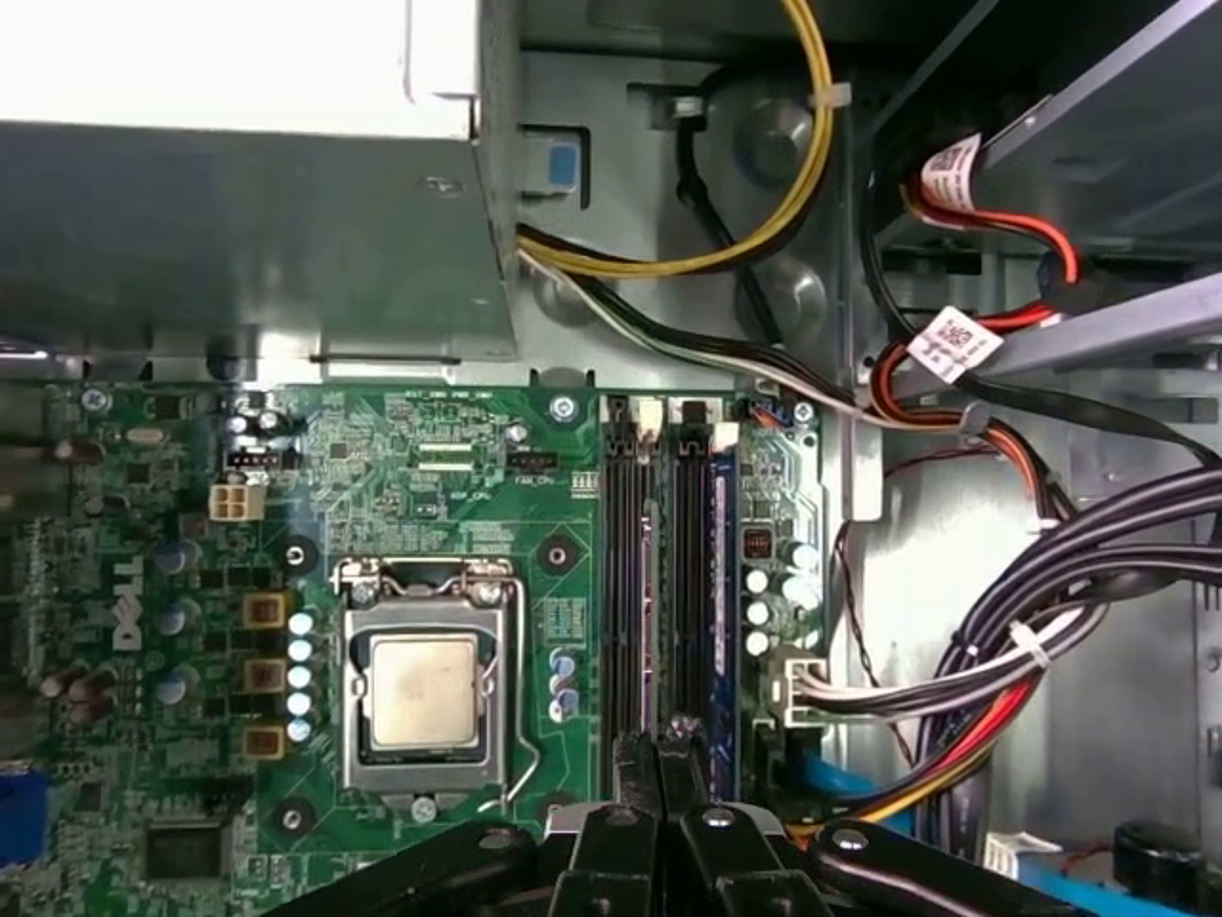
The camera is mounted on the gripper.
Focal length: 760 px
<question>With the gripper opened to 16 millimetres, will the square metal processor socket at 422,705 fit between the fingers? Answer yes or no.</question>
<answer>No</answer>
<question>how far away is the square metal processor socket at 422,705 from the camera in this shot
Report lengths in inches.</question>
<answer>8.4</answer>
